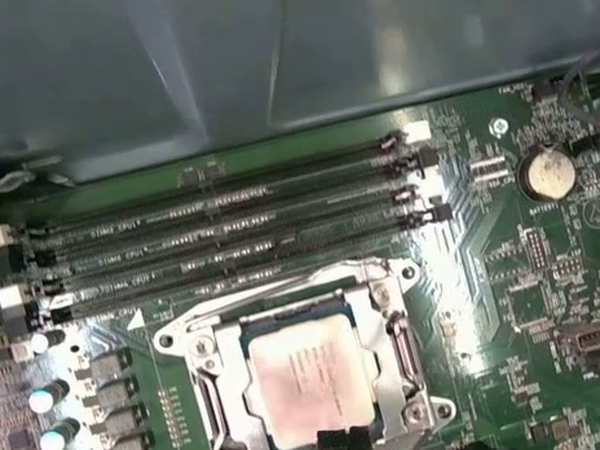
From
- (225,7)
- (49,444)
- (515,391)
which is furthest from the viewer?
(515,391)

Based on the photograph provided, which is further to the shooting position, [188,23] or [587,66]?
[587,66]

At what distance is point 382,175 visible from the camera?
0.196 meters

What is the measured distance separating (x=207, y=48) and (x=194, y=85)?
0.84 inches

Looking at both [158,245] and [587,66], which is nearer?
[158,245]

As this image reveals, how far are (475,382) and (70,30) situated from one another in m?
0.179

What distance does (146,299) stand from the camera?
7.40 inches

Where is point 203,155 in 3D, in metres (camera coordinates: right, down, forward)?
(-0.036, -0.026, 0.193)

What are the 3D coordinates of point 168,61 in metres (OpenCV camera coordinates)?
(-0.029, -0.036, 0.116)

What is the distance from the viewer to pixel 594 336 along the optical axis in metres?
0.191

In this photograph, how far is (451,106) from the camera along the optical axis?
205 mm

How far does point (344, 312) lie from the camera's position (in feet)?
0.621

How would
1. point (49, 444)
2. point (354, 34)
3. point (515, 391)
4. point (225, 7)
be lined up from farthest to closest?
point (515, 391) > point (49, 444) > point (354, 34) > point (225, 7)

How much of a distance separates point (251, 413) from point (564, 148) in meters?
0.163

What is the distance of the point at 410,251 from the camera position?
0.652 ft

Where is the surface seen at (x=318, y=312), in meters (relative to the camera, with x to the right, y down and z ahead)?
(0.007, 0.032, 0.189)

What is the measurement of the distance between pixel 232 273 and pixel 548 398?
0.447 feet

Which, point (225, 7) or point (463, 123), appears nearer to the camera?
point (225, 7)

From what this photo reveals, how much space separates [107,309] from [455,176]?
0.463 feet

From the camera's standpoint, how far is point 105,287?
186 millimetres

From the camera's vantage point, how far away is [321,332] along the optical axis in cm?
18.5

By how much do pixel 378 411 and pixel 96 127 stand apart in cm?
13.6

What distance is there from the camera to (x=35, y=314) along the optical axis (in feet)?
0.558
